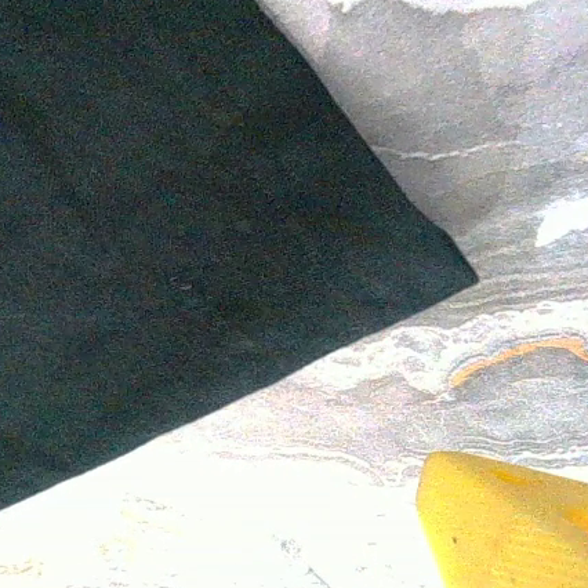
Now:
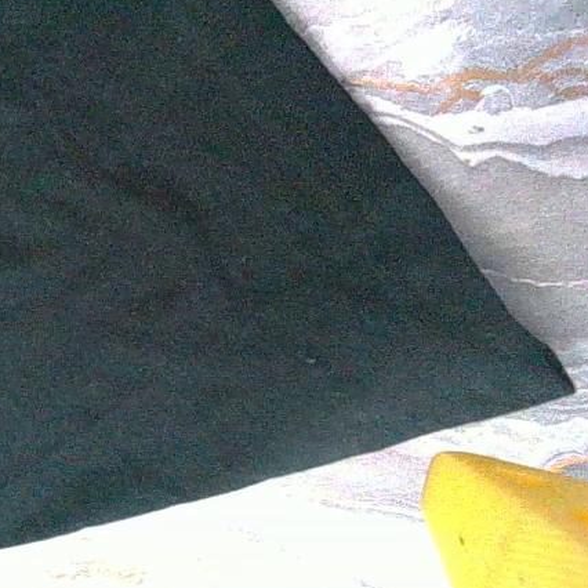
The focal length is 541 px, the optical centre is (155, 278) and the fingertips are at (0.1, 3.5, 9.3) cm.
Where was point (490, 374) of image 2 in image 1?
[388, 275]
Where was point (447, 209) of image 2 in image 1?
[324, 73]
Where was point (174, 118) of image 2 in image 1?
out of view
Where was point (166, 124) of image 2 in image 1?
out of view
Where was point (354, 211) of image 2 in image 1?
[215, 89]
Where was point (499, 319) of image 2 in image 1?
[392, 206]
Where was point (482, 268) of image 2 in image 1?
[370, 145]
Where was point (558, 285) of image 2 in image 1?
[452, 155]
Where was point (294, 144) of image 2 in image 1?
[134, 7]
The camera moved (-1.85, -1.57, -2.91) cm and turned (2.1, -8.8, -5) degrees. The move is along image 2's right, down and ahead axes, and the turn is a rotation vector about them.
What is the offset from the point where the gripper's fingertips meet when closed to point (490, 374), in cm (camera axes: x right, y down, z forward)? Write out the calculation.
Match in image 1: (388, 275)
Lens distortion: small
With the camera's turn undone = (388, 275) rotated by (-2.1, 8.8, 5) degrees = (493, 321)
Parallax in y = 321 - 374 = -53 px
Pixels from centre = 321 - 278 = 43 px
Depth = (focal length * move down - pixels from centre * move ahead) / parallax = (541 * (-1.57) - 43 * (-2.91)) / (-53) = (-849.37 - (-125.13)) / (-53) = -724.24 / (-53) = 13.7 cm
Right of the camera = (x - centre x) * depth / focal length = (490 - 155) * 13.7 / 541 = 8.5 cm
Down from the camera = (y - centre y) * depth / focal length = (374 - 278) * 13.7 / 541 = 2.4 cm
From the fingertips = (right, down, depth) - fingertips = (8.5, 2.4, 13.7) - (0.1, 3.5, 9.3) = (8.4, -1.1, 4.4) cm
Would closing now pinch that exact spot? no
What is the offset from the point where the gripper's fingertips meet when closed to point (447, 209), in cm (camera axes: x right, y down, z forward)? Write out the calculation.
Match in image 1: (324, 73)
Lens distortion: small
With the camera's turn undone = (324, 73) rotated by (-2.1, 8.8, 5) degrees = (435, 103)
Parallax in y = 103 - 209 = -106 px
Pixels from centre = 103 - 278 = -175 px
Depth = (focal length * move down - pixels from centre * move ahead) / parallax = (541 * (-1.57) - (-175) * (-2.91)) / (-106) = (-849.37 - 509.25) / (-106) = -1358.62 / (-106) = 12.8 cm
Right of the camera = (x - centre x) * depth / focal length = (447 - 155) * 12.8 / 541 = 6.9 cm
Down from the camera = (y - centre y) * depth / focal length = (209 - 278) * 12.8 / 541 = -1.6 cm
From the fingertips = (right, down, depth) - fingertips = (6.9, -1.6, 12.8) - (0.1, 3.5, 9.3) = (6.8, -5.1, 3.5) cm
Would closing now pinch that exact spot? no
